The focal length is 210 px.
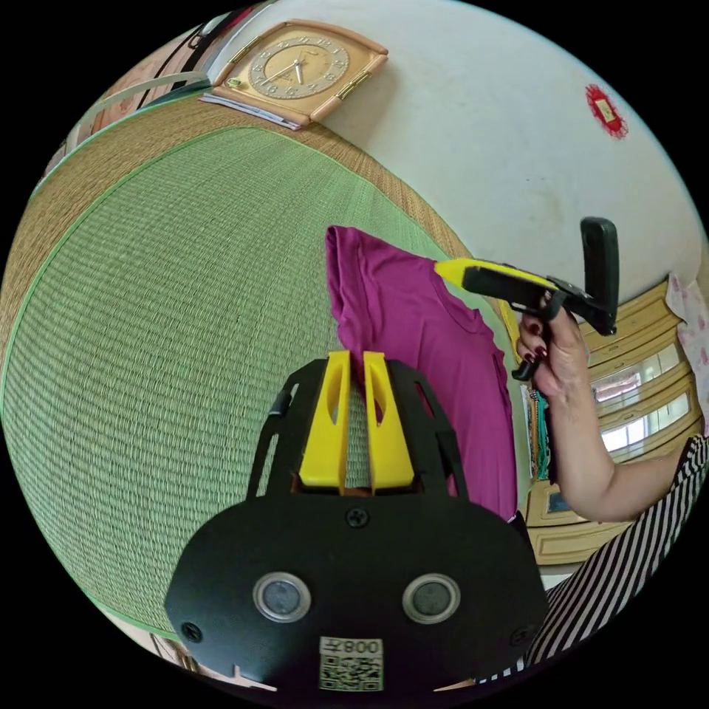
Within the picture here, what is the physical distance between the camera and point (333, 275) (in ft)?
0.652

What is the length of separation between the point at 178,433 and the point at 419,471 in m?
0.130

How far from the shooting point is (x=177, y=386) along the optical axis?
0.326 feet

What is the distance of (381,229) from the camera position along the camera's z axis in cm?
30.7

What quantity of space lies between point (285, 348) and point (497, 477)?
44.0cm

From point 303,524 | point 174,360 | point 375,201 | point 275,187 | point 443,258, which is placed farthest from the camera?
point 443,258

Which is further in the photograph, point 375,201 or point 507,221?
point 507,221

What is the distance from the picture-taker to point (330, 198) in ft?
0.822

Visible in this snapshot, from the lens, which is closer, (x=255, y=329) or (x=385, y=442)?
(x=385, y=442)

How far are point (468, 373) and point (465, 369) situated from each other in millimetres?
13

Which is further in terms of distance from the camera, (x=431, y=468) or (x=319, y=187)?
(x=319, y=187)

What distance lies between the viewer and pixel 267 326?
0.151m

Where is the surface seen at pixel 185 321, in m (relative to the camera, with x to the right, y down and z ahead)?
(-0.118, -0.027, 0.113)

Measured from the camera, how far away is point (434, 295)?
32.1 centimetres

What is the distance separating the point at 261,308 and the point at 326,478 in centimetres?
13.7

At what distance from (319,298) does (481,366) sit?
35.9 cm

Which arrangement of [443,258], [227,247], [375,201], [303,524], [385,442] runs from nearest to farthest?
[303,524] < [385,442] < [227,247] < [375,201] < [443,258]

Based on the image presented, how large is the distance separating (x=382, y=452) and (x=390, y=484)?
0.039ft

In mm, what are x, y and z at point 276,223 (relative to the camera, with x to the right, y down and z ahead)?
(-85, -145, 183)

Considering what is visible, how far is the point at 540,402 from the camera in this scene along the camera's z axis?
0.596 metres

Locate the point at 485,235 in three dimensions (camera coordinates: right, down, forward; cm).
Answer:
(51.2, -50.0, 64.7)

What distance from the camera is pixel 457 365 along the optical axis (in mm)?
311

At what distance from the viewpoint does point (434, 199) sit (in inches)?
22.33
